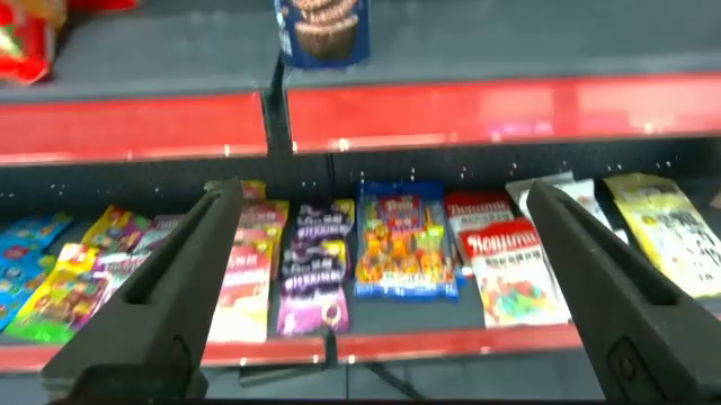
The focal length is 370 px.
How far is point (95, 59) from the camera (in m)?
0.284
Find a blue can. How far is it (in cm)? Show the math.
Pixel: (323, 26)
Opposite edges: (279, 34), (368, 34)
Apparent size = 368 - 279 = 89 px
Actual size ≈ 5.9 cm
Distance = focal length · actual size / apparent size = 370 · 5.9 / 89 = 24.5 cm
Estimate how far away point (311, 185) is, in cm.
70.3
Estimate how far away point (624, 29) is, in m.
0.269
